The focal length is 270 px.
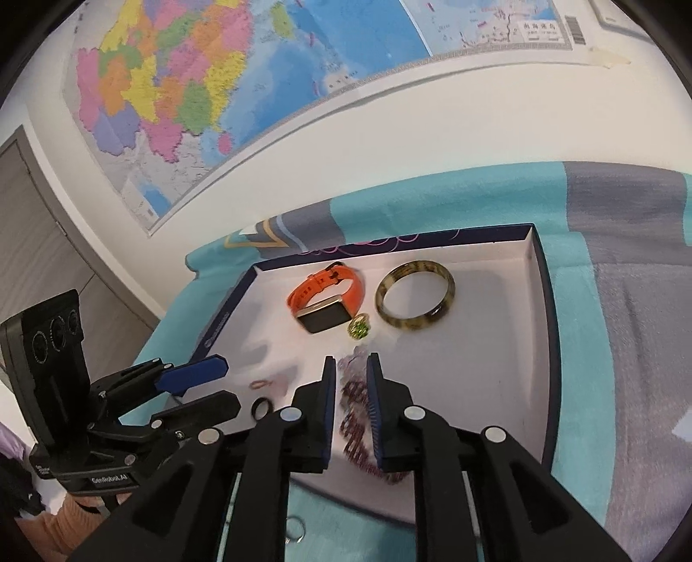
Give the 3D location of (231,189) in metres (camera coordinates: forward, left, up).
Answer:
(0.354, 0.180, 0.166)

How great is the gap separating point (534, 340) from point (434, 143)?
0.193 meters

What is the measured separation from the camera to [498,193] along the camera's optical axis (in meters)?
0.199

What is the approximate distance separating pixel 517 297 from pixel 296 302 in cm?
18.2

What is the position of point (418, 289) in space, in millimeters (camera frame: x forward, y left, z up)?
(199, -54, 7)

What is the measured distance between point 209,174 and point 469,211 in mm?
369

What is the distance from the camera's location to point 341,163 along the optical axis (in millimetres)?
266

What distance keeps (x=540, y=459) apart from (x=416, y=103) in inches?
10.65

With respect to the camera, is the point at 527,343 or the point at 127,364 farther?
the point at 127,364

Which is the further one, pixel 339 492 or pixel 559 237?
pixel 559 237

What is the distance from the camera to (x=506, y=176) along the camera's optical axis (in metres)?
0.189

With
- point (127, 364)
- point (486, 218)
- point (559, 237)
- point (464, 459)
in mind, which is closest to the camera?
point (464, 459)

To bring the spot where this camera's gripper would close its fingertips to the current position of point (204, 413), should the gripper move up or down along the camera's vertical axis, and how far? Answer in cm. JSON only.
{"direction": "down", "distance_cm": 2.6}

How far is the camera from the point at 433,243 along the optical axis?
195mm

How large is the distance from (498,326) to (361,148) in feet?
0.702

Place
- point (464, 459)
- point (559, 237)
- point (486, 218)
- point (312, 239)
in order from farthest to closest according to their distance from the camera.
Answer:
1. point (312, 239)
2. point (486, 218)
3. point (559, 237)
4. point (464, 459)

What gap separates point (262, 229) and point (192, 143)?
0.185 metres

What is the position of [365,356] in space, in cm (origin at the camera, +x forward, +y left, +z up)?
(17.7, -1.1, -4.0)

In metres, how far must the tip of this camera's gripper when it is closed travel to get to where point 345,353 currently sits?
0.063

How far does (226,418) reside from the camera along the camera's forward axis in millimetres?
128

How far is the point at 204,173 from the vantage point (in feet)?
1.127

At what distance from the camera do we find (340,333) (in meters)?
0.208

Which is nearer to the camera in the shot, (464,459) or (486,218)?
(464,459)

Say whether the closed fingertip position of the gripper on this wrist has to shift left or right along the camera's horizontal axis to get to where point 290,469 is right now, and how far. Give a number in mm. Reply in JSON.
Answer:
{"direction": "left", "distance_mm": 18}

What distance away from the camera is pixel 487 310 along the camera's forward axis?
159 mm

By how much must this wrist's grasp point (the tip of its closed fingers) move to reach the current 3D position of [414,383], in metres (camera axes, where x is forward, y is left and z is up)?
(0.023, -0.039, -0.015)

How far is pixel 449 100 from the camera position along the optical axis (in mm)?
172
